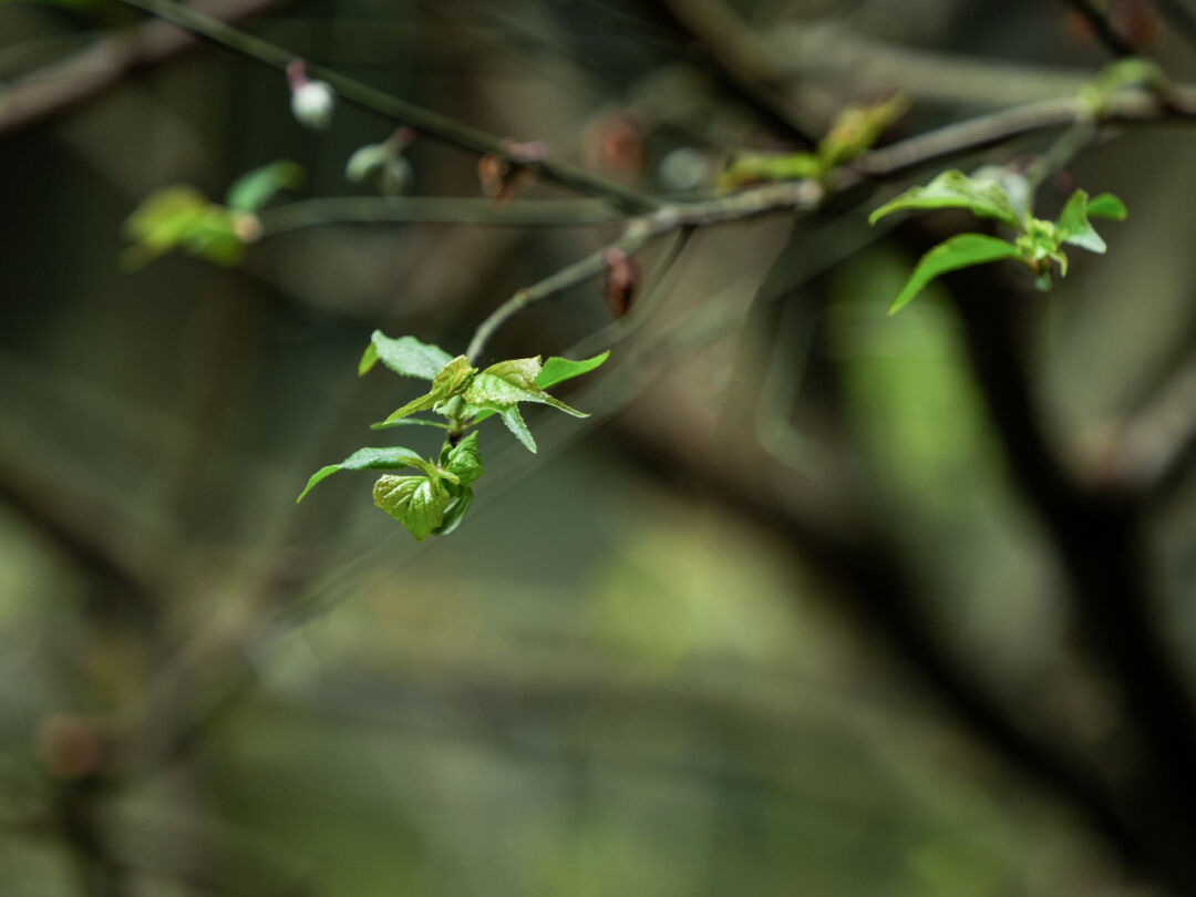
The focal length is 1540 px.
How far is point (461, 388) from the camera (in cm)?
26.9
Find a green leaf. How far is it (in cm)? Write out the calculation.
Location: (956, 197)
Edges: (868, 215), (1012, 204)
Apparent size = sqrt((1012 - 868)**2 + (215 - 204)**2) = 144 px
True size ~ 2.7 cm
Distance = focal length * true size / apparent size = 1540 * 2.7 / 144 = 28.9 cm
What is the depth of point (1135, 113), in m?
0.39
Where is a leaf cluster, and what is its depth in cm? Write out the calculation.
Location: (461, 413)
Edges: (298, 498), (609, 353)
Apparent size = sqrt((609 - 298)**2 + (498 - 353)**2) = 343 px
True size ~ 6.0 cm
Distance = focal length * true size / apparent size = 1540 * 6.0 / 343 = 26.9 cm
